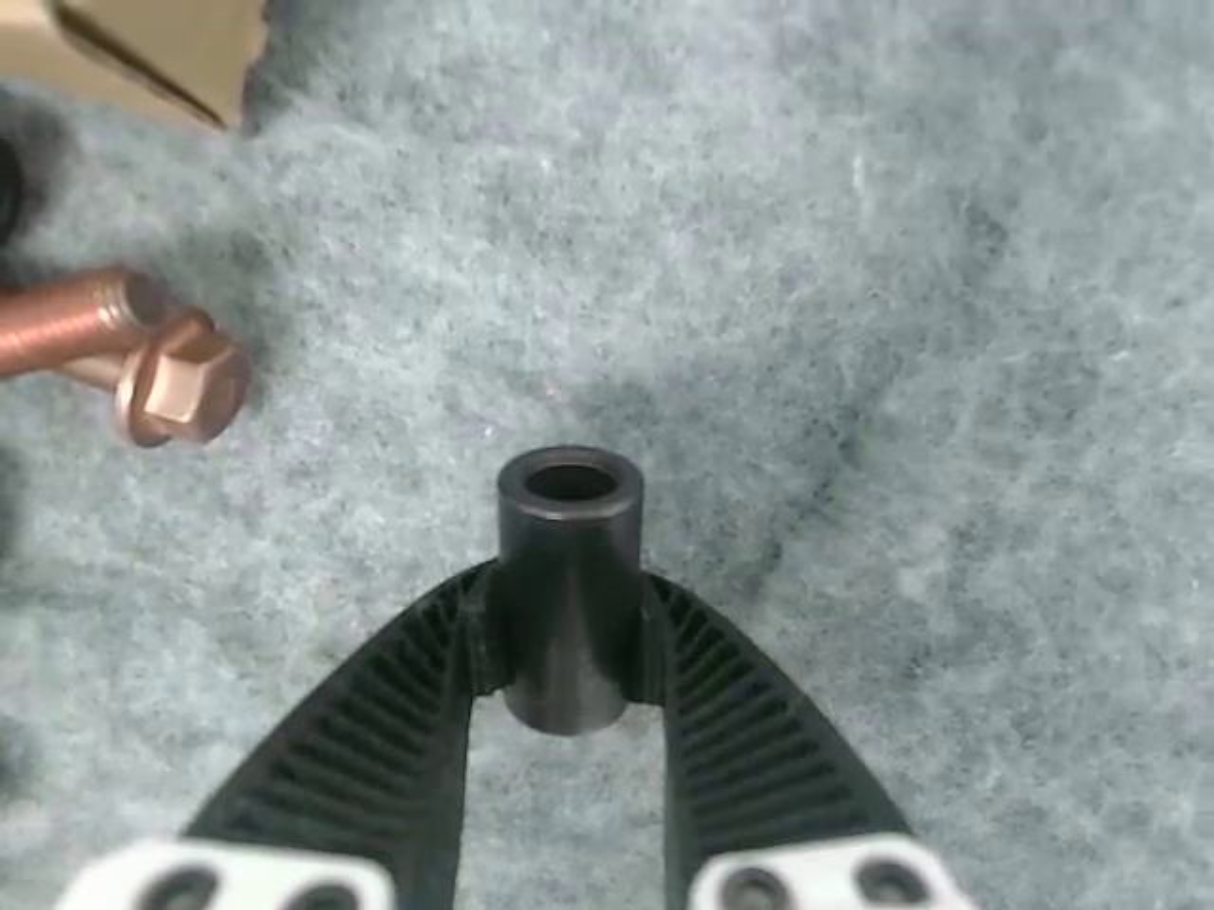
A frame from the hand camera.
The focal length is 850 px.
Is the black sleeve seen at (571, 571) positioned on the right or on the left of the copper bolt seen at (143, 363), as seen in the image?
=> Right
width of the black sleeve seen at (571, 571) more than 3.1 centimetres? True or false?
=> False
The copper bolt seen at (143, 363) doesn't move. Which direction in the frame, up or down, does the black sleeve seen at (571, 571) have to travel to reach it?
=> Up
